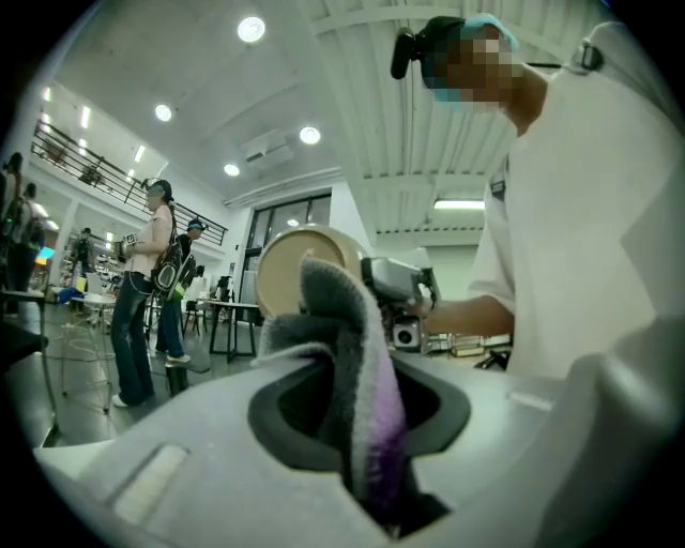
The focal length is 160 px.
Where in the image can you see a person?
(132, 310)

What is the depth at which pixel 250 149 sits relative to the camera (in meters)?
3.53

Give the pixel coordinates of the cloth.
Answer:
(352, 352)

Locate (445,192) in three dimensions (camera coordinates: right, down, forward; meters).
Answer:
(1.554, -1.308, 2.288)

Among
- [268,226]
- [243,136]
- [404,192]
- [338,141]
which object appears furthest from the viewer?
[268,226]

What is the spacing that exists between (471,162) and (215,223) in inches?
283.10

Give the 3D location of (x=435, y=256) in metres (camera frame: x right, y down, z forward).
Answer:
(2.006, -0.361, 3.616)

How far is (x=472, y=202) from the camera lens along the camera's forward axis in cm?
198.4

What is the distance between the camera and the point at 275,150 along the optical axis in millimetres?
3770

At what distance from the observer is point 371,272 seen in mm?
123

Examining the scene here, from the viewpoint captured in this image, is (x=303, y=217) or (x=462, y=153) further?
(x=303, y=217)

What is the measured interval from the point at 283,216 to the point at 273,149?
2.23 meters

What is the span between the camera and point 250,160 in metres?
3.60

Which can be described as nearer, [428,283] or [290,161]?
[428,283]

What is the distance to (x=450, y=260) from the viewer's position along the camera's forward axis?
352.8cm

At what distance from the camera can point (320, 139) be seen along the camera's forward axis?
144.52 inches

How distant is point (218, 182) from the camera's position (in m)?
4.55

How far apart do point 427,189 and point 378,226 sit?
4.806ft

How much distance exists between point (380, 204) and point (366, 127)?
1.48 m

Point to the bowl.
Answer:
(291,263)
